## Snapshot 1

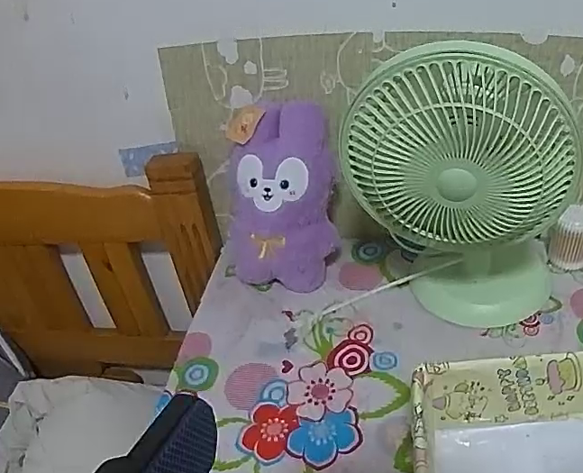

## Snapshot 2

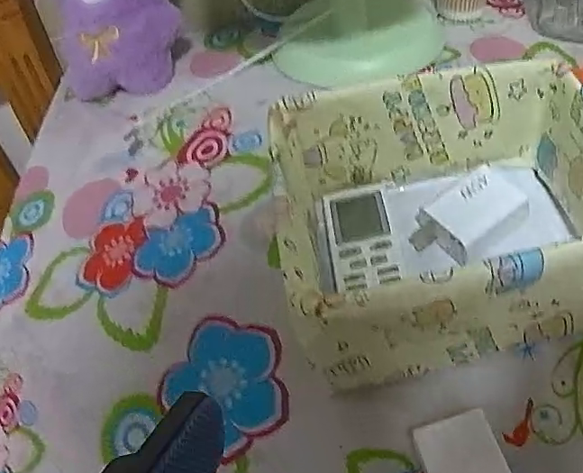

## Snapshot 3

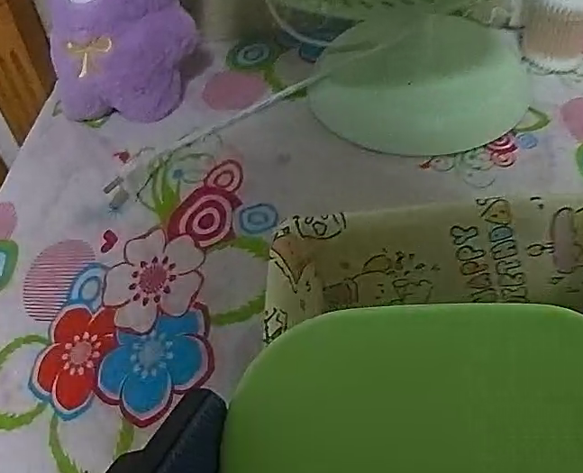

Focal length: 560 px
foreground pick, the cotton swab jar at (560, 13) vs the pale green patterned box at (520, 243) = pale green patterned box
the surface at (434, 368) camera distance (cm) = 10.7
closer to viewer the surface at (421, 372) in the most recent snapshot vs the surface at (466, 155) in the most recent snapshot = surface at (421, 372) in the most recent snapshot
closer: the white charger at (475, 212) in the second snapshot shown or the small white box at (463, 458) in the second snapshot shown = small white box
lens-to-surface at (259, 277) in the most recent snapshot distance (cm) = 33.1
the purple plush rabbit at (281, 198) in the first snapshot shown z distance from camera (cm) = 64.8
